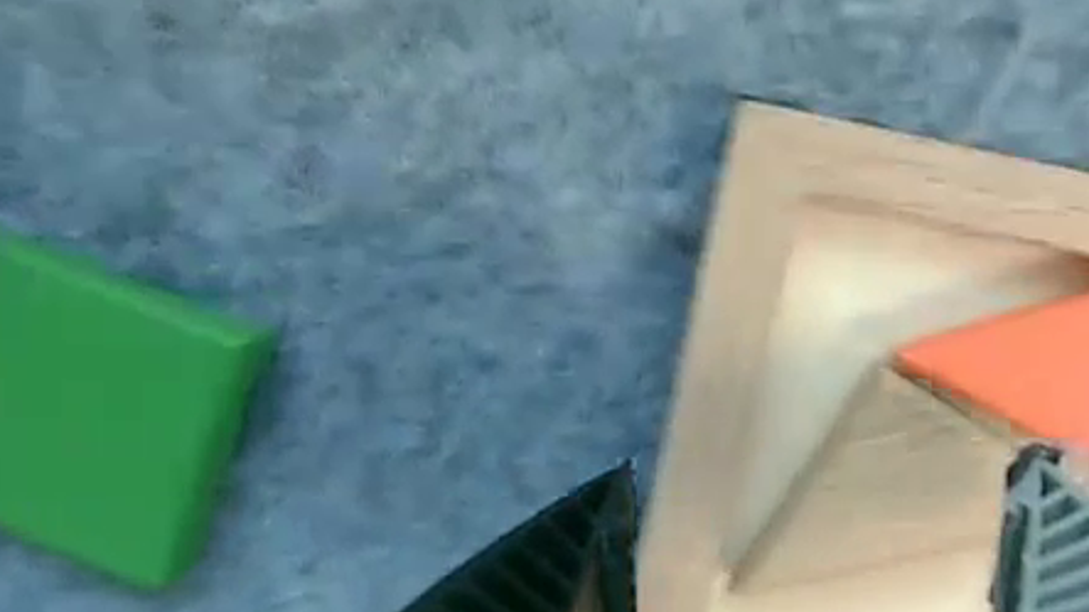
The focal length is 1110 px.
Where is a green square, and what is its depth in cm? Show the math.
Pixel: (89, 441)
Edge pixels: (39, 546), (140, 282)
Size in pixels = sqrt((140 - 39)^2 + (546 - 282)^2) = 283 px
Real size: about 3.6 cm
Depth = focal length * real size / size in pixels = 1110 * 3.6 / 283 = 14.1 cm
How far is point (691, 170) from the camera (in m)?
0.14
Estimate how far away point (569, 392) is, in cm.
14.5
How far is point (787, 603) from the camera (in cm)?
14.3
